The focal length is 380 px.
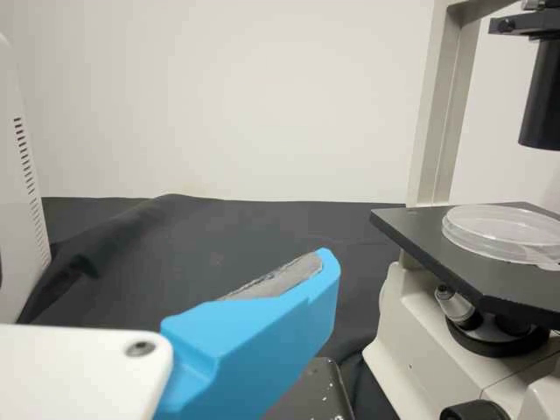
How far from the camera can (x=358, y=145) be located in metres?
0.953

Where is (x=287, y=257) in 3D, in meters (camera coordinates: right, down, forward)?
(0.012, 0.086, 0.675)

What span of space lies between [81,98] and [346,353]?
858 millimetres

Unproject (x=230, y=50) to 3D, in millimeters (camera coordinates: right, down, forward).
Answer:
(-116, -368, 886)

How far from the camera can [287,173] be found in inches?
38.52

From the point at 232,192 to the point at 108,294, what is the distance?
1.612ft

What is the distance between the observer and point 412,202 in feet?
1.398

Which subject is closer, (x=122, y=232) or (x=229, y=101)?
(x=122, y=232)

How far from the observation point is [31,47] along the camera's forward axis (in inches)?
35.14

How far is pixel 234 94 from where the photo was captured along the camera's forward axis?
0.918m

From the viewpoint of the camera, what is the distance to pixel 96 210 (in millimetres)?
910

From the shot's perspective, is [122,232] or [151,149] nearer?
[122,232]

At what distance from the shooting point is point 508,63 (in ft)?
2.818

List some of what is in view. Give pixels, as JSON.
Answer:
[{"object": "clear petri dish", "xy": [507, 229]}]

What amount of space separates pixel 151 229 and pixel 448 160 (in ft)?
1.887

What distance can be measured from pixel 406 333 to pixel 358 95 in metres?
0.672

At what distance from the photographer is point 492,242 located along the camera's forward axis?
0.280 metres

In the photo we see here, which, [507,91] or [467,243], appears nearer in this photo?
[467,243]
